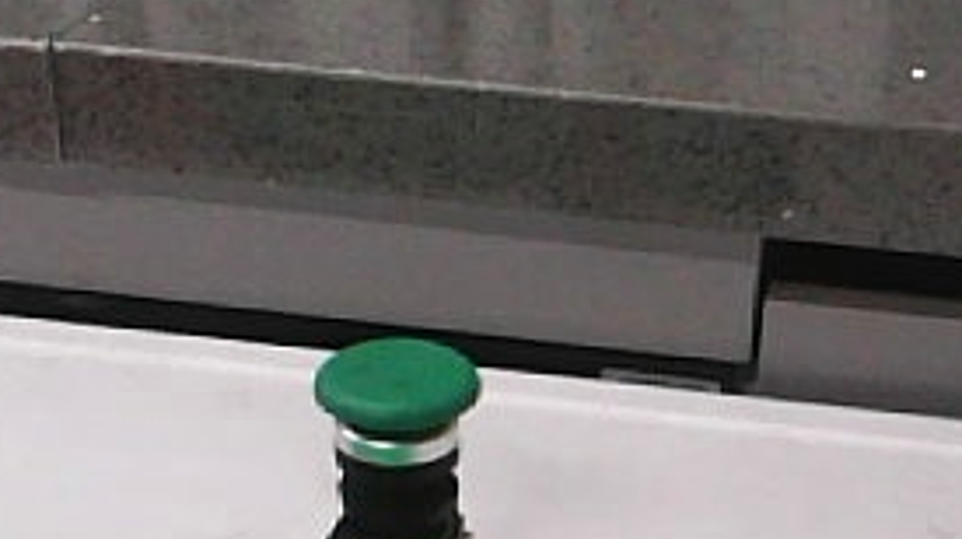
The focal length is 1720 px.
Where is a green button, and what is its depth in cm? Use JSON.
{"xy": [397, 386], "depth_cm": 39.1}
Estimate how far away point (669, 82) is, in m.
0.523
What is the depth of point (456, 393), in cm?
39.0
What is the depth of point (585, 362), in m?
0.570
